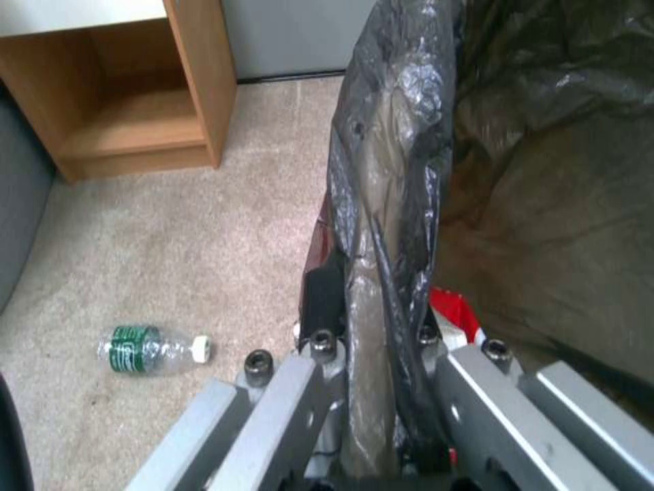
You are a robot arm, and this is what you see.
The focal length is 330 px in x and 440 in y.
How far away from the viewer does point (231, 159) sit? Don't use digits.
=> thirty-six inches
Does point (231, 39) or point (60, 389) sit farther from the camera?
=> point (231, 39)
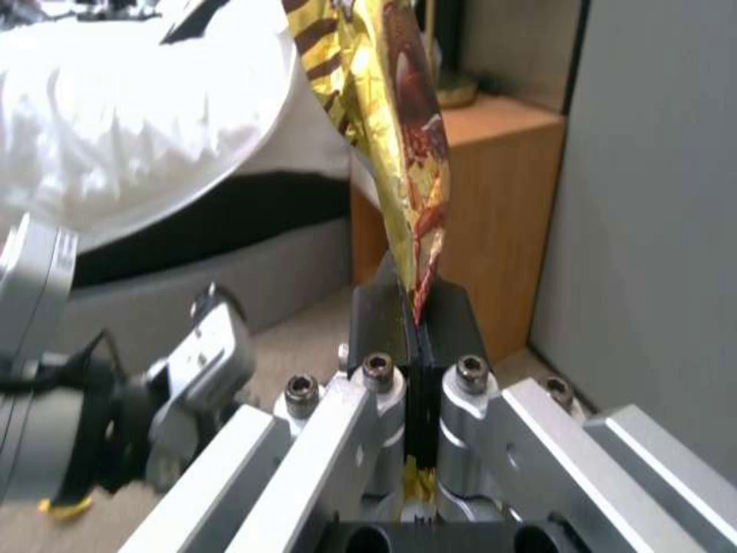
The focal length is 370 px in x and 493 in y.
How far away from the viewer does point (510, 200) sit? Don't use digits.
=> thirty inches
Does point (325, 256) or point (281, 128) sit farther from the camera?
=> point (325, 256)
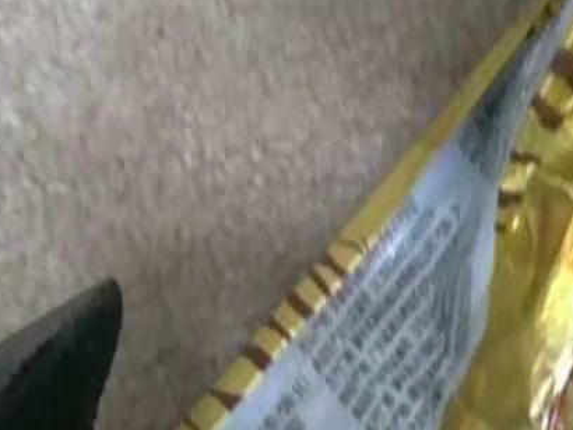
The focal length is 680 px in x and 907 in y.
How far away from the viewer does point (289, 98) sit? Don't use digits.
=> six inches
